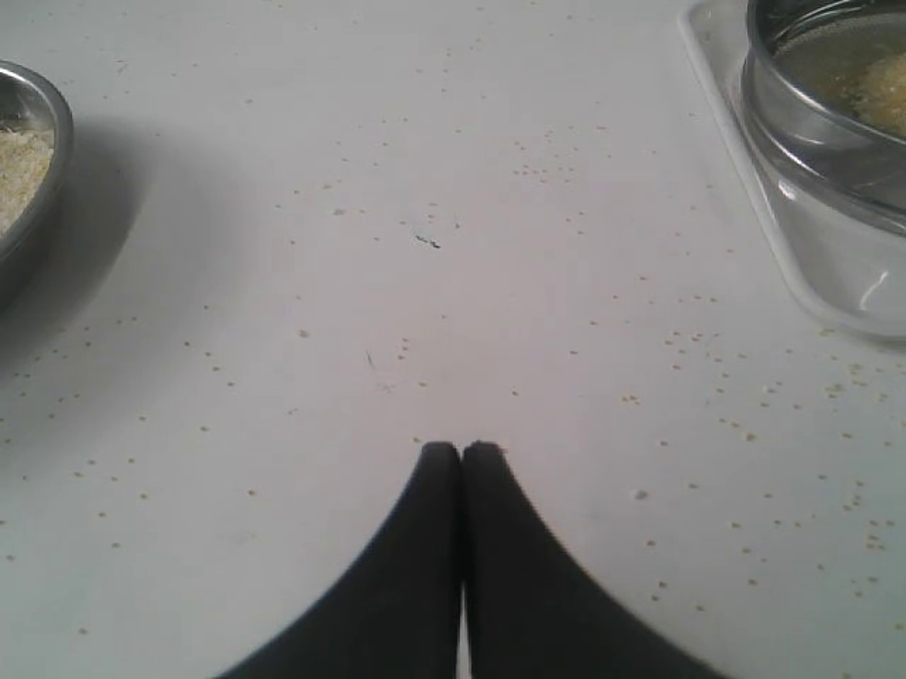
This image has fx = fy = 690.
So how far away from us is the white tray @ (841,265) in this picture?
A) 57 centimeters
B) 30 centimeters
B)
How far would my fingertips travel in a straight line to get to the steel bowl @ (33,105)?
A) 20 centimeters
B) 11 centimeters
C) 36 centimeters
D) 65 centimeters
C)
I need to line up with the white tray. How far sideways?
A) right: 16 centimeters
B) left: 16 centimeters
A)
